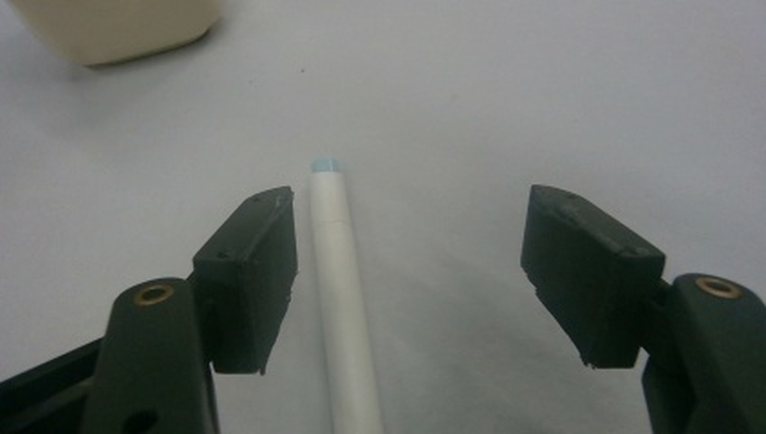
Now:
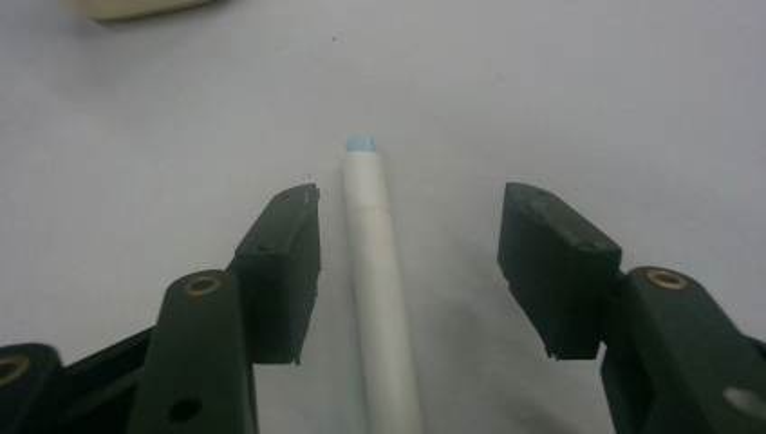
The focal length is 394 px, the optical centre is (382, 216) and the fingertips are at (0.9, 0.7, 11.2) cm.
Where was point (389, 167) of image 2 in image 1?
[353, 185]
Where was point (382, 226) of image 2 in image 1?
[343, 240]
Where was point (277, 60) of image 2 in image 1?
[251, 92]
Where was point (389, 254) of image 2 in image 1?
[349, 266]
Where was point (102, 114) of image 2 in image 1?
[92, 151]
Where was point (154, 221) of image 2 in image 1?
[139, 245]
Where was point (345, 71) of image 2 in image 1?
[314, 99]
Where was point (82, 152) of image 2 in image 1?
[74, 186]
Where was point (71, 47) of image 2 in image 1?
[65, 92]
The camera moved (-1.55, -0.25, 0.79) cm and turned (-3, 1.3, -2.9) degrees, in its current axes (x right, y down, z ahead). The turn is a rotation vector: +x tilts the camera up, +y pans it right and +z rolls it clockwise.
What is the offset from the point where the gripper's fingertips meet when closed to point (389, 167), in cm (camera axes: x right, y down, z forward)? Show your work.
In image 1: (353, 185)
Lens distortion: small
Without the rotation = (353, 185) rotated by (3, -1.3, 2.9) degrees = (346, 162)
Parallax in x = 346 - 389 = -43 px
Pixels from centre = 346 - 382 = -36 px
Depth = (focal length · move right - pixels from centre · move ahead) / parallax = (394 · (-1.55) - (-36) · 0.79) / (-43) = (-610.7 - (-28.44)) / (-43) = -582.26 / (-43) = 13.5 cm
Right of the camera = (x - centre x) · depth / focal length = (389 - 382) · 13.5 / 394 = 0.2 cm
Down from the camera = (y - centre y) · depth / focal length = (167 - 216) · 13.5 / 394 = -1.7 cm
Offset = (right, down, depth) - fingertips = (0.2, -1.7, 13.5) - (0.9, 0.7, 11.2) = (-0.7, -2.4, 2.3) cm
Would the fingertips close on that exact spot? no
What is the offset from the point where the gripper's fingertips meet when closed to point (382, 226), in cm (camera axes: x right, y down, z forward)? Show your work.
In image 1: (343, 240)
Lens distortion: small
Without the rotation = (343, 240) rotated by (3, -1.3, 2.9) degrees = (333, 217)
Parallax in x = 333 - 382 = -49 px
Pixels from centre = 333 - 382 = -49 px
Depth = (focal length · move right - pixels from centre · move ahead) / parallax = (394 · (-1.55) - (-49) · 0.79) / (-49) = (-610.7 - (-38.71)) / (-49) = -571.99 / (-49) = 11.7 cm
Right of the camera = (x - centre x) · depth / focal length = (382 - 382) · 11.7 / 394 = 0.0 cm
Down from the camera = (y - centre y) · depth / focal length = (226 - 216) · 11.7 / 394 = 0.3 cm
Offset = (right, down, depth) - fingertips = (0.0, 0.3, 11.7) - (0.9, 0.7, 11.2) = (-0.9, -0.4, 0.5) cm
Would the fingertips close on that exact spot? maybe
